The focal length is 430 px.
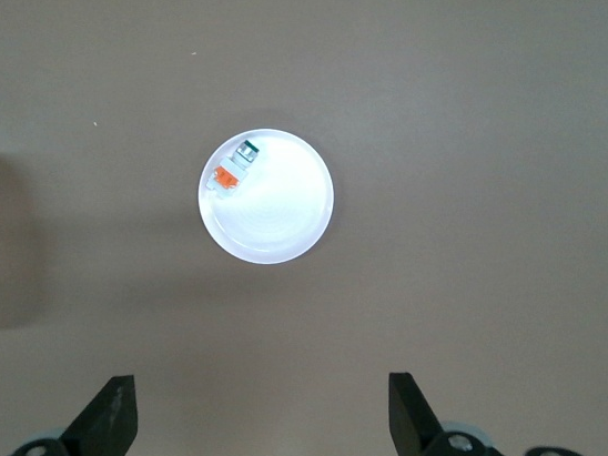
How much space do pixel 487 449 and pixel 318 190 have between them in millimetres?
503

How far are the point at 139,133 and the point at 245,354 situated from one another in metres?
0.351

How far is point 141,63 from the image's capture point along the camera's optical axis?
0.570 m

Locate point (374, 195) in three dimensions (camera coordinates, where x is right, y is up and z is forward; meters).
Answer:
(0.098, 0.045, 0.603)

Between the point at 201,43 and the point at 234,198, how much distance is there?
0.694 ft

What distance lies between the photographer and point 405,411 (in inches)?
4.98

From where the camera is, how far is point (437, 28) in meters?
0.571

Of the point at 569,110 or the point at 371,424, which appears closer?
the point at 569,110

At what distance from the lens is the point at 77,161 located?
1.928 feet

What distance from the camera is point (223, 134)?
0.587 meters

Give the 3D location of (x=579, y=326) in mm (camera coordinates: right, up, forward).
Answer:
(404, -145, 636)

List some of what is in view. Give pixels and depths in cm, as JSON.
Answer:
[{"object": "white plate", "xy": [279, 230], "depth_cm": 60.6}]

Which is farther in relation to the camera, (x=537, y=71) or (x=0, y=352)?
(x=0, y=352)

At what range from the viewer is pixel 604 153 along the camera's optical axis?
0.598m

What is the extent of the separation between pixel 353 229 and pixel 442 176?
0.466ft

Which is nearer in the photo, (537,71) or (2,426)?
(537,71)

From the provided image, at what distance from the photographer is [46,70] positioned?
568 mm

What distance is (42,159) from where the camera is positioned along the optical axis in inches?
23.06
